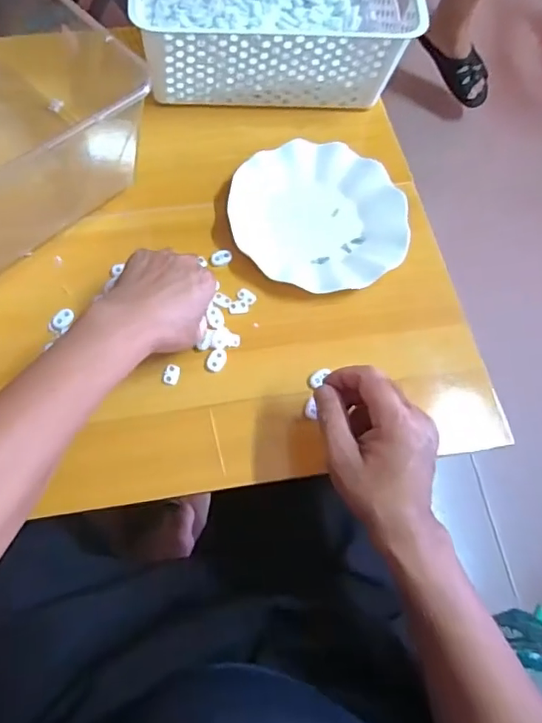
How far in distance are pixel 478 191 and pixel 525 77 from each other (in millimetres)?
312

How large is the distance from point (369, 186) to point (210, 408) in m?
0.301

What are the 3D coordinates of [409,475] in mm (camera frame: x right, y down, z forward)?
(94, 79, 404)

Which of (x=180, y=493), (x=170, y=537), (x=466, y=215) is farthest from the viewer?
(x=466, y=215)

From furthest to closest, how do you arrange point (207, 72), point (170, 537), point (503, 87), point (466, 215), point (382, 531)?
point (466, 215) > point (503, 87) > point (170, 537) > point (207, 72) > point (382, 531)

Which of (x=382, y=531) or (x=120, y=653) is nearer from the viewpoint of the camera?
(x=382, y=531)

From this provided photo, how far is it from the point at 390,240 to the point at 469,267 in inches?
50.14

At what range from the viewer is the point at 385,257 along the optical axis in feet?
1.826

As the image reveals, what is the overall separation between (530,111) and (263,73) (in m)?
1.238

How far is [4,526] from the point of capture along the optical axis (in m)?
0.324

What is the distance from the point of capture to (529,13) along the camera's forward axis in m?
1.464

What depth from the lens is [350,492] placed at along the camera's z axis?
416mm

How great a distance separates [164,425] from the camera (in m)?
0.488

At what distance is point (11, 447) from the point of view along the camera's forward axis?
0.327 m

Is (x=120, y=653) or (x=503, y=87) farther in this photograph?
(x=503, y=87)

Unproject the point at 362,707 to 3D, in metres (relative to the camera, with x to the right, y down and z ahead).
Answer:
(0.071, 0.281, 0.480)

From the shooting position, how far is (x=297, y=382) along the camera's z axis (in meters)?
0.512

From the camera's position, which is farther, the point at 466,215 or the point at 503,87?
the point at 466,215

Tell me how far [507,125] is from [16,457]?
164.9 cm

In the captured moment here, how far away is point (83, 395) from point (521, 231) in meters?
1.595

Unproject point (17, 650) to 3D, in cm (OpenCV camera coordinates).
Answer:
(-22.1, 24.9, 46.1)

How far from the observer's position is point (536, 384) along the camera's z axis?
1.649 metres

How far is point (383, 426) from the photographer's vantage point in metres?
0.404
